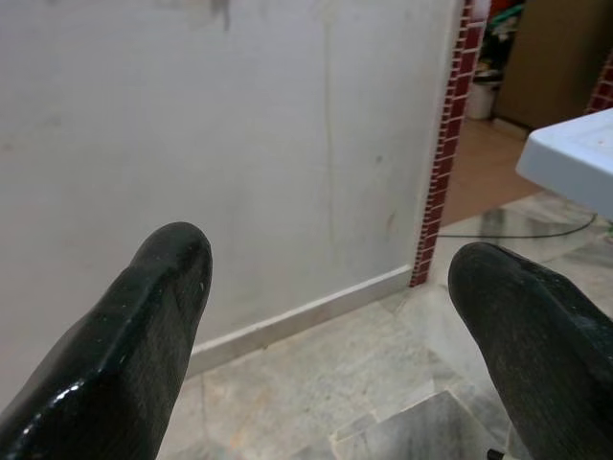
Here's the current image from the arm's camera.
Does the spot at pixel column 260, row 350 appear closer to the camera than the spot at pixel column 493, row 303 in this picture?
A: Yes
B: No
B
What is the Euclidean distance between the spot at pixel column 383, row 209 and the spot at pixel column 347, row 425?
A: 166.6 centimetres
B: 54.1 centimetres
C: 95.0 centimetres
B
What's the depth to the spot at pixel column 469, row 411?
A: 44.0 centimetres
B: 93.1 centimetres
B
